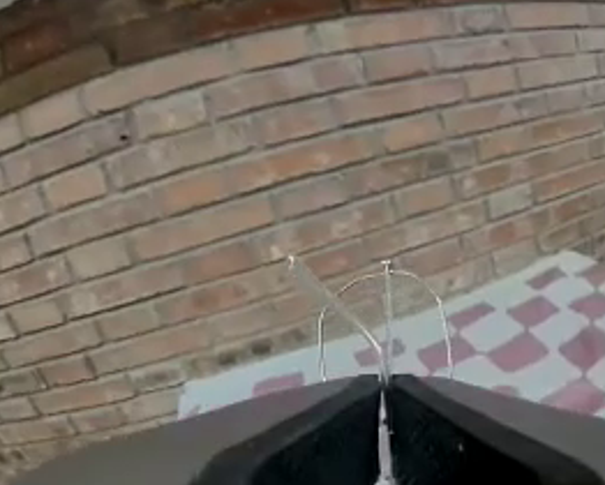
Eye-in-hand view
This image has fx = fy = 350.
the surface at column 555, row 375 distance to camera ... 38.6 centimeters
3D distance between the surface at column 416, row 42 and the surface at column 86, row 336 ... 75.7 centimeters
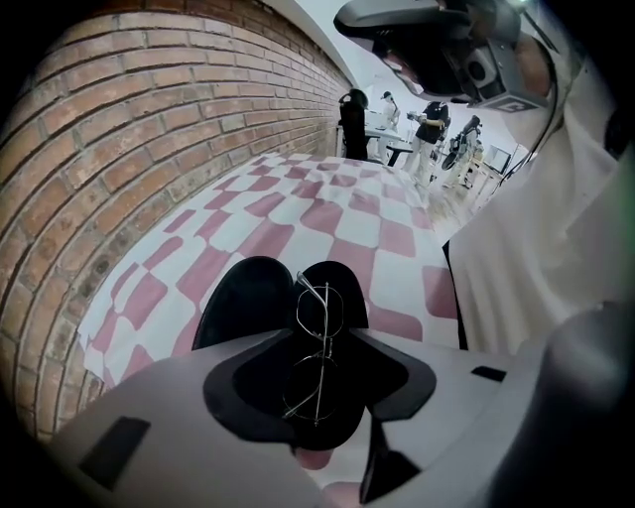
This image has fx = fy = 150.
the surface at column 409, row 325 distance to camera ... 14.6 centimeters
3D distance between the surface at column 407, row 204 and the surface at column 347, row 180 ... 16.5 centimeters
